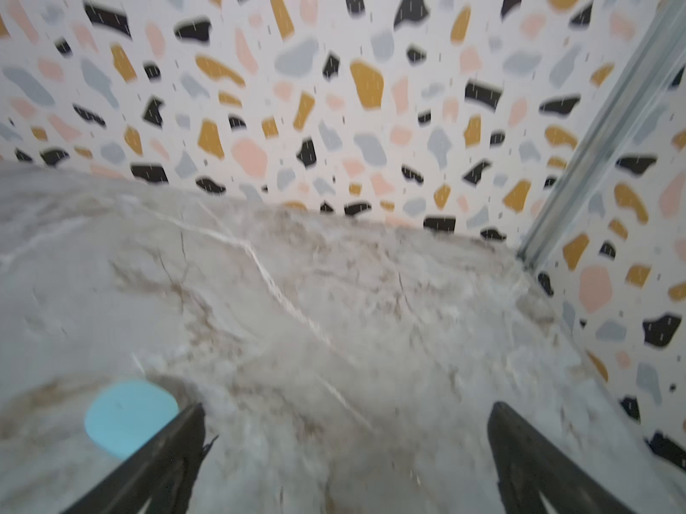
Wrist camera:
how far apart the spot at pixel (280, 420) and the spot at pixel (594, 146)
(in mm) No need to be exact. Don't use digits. Five hundred millimetres.
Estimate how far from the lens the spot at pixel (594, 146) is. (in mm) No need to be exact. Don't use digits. Three hundred eighty-eight millimetres.
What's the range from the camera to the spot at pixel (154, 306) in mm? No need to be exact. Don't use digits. Two hundred ninety millimetres.
